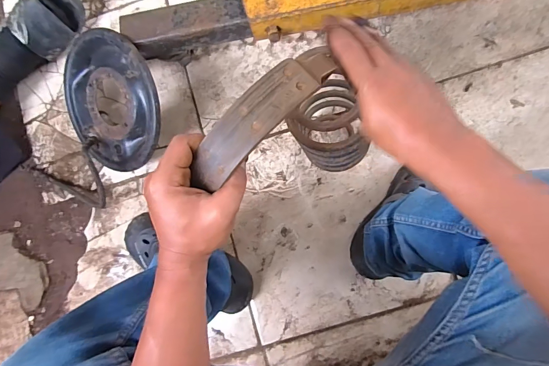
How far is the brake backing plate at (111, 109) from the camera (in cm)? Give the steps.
Endpoints: (89, 29), (135, 171)
Physical size ~ 29.9 cm
Apparent size = sqrt((135 - 89)**2 + (171 - 29)**2) = 149 px
Focal length ~ 350 px
Distance = focal length * physical size / apparent size = 350 * 29.9 / 149 = 70.2 cm
